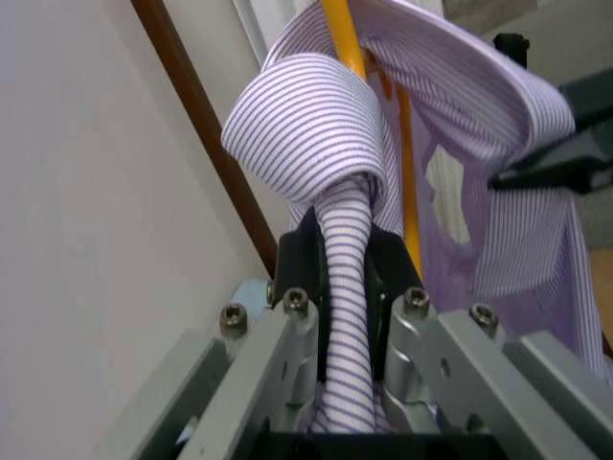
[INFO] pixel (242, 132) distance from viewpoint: 13 cm
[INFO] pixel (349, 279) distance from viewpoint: 11 cm
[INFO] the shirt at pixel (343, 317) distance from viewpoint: 11 cm
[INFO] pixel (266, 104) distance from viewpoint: 12 cm
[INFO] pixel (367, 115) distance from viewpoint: 13 cm
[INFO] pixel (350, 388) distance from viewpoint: 10 cm
